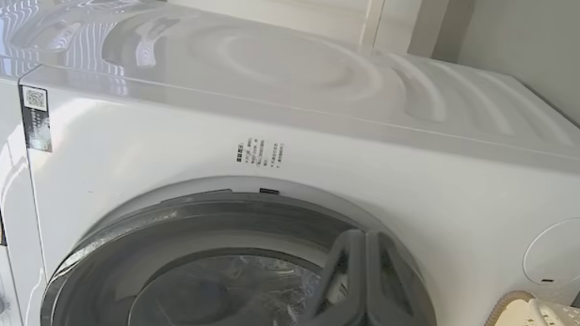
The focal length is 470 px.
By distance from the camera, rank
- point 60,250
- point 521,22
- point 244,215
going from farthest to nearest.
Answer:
point 521,22, point 60,250, point 244,215

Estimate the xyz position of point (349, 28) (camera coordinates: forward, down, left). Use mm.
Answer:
(1263, -368, -164)

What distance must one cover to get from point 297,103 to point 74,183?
0.236m

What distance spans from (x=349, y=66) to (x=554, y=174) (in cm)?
28.6

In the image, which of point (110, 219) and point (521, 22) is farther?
point (521, 22)

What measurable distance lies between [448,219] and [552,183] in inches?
4.79

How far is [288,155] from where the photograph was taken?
1.546 ft

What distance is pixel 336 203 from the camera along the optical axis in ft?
1.532

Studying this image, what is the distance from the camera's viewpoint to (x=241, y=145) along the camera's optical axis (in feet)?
1.526

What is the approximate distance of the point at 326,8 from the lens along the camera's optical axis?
3.993ft

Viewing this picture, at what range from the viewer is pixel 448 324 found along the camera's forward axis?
593 millimetres

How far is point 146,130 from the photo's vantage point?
1.509 feet

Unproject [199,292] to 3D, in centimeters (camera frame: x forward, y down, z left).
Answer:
(60.2, 16.3, 11.2)

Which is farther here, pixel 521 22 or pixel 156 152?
pixel 521 22

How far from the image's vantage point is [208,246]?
0.494 meters

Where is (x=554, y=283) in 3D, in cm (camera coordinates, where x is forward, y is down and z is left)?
(55.9, 15.6, -33.9)

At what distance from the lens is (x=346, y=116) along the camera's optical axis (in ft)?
1.550

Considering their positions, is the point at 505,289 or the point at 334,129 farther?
the point at 505,289

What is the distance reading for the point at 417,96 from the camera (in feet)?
1.822

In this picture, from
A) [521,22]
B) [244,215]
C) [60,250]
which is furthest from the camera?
[521,22]

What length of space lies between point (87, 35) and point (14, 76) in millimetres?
135

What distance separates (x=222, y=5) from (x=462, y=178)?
93.2 centimetres

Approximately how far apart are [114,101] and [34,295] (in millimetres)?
279
